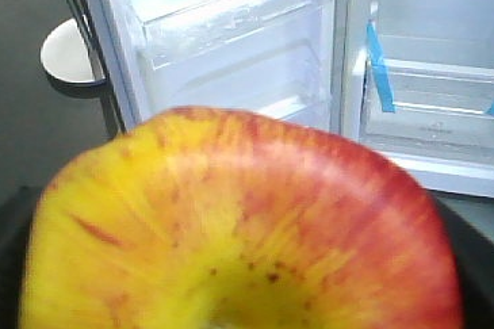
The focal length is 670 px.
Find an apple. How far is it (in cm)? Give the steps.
Position in the image: (240, 267)
Endpoints: (26, 262), (454, 262)
Span in the image = 454 - 26 = 428 px
Physical span ~ 5.7 cm
Depth = focal length * physical span / span in the image = 670 * 5.7 / 428 = 8.9 cm
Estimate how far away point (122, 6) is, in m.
0.81
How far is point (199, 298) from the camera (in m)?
0.09
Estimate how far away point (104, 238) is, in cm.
8.7
